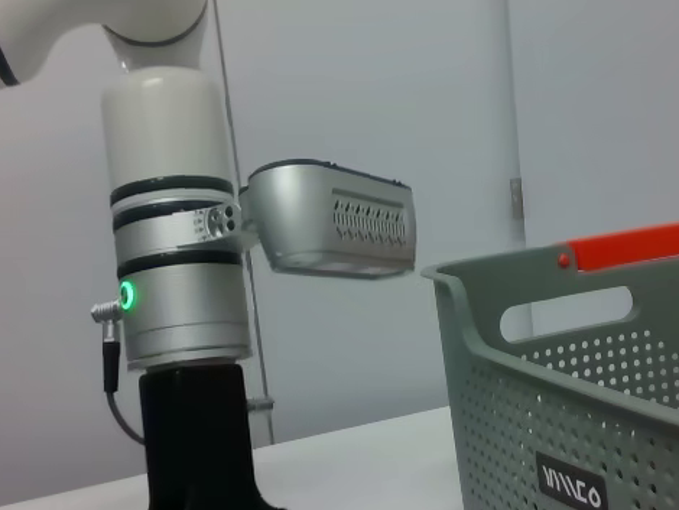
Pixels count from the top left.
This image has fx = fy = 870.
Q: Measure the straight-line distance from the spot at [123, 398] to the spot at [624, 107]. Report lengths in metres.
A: Approximately 0.546m
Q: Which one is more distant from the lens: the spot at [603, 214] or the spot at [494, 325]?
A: The spot at [603, 214]
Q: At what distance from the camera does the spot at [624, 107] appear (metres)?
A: Approximately 0.766m
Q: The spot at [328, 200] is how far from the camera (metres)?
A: Approximately 0.412m
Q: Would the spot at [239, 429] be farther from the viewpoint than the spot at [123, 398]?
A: No
